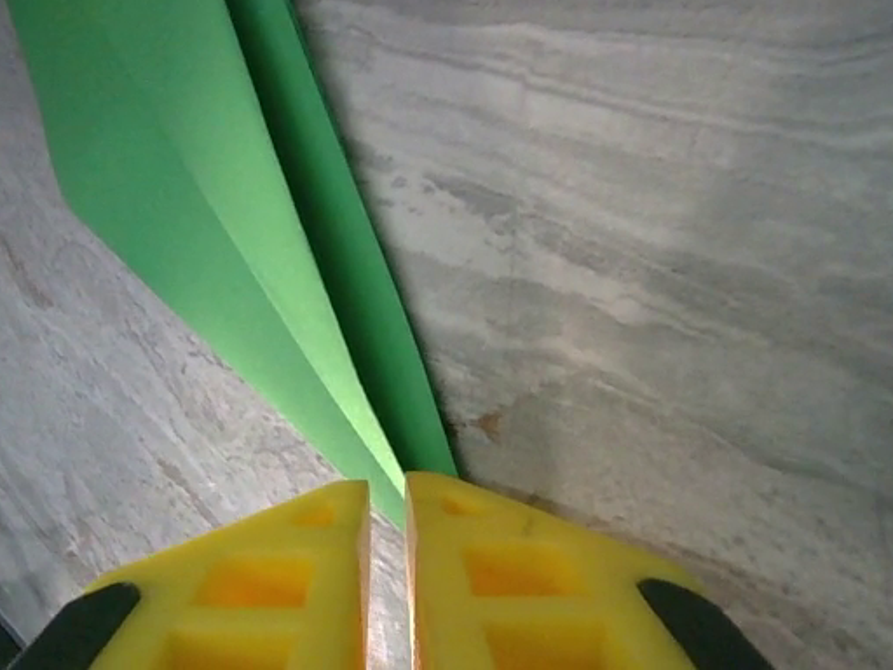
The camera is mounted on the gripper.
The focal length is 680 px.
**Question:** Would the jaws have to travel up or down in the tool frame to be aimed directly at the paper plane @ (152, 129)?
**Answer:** Move the gripper up.

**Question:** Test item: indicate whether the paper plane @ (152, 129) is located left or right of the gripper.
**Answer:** Hmm, left.

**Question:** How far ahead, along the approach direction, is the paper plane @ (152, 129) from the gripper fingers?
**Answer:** About 2.4in, forward only.

